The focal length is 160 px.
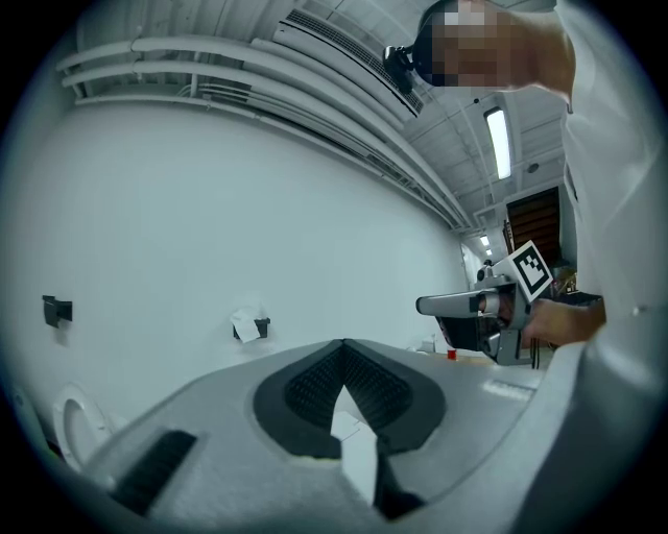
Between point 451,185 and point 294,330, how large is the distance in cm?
306.5

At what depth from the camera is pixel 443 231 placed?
2.78 m

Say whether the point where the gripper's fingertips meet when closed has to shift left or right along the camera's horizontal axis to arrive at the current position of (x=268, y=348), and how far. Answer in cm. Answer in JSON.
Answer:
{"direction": "left", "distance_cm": 37.4}

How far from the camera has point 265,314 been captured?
0.80 metres

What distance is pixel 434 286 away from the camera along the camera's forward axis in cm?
205.7

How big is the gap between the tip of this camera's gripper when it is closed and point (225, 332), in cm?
83.6

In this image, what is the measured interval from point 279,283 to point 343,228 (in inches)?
26.43

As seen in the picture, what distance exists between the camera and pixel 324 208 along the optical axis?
3.842 ft

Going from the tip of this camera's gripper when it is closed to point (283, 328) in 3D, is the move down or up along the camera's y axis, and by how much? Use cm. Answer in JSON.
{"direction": "down", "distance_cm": 29.9}

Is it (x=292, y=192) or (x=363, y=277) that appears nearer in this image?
(x=292, y=192)

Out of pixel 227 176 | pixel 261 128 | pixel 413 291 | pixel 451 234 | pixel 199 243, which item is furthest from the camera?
pixel 451 234

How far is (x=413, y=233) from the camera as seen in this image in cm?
194.9

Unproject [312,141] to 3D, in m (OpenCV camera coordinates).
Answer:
(-0.201, -1.080, 1.143)

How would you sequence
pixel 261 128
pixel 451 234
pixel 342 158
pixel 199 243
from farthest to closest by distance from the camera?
pixel 451 234 → pixel 342 158 → pixel 261 128 → pixel 199 243

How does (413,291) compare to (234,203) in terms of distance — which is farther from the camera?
(413,291)

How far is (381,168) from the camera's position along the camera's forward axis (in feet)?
5.43

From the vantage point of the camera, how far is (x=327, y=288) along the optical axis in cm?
105.2

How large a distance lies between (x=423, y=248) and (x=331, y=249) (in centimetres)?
154.0

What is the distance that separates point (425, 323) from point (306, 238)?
1750 millimetres

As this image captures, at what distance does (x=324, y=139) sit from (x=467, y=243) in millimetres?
4642

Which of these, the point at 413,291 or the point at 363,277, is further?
the point at 413,291

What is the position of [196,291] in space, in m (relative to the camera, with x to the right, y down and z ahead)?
(-0.681, 0.125, 0.619)

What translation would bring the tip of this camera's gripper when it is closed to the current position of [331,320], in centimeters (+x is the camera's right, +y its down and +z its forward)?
(-3.8, 31.3, 91.0)

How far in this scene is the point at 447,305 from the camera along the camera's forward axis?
0.554ft

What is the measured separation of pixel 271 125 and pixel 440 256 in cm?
292.5

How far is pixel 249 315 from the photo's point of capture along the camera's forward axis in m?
0.68

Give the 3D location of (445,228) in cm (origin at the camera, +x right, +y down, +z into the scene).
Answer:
(230.3, -78.8, 289.5)
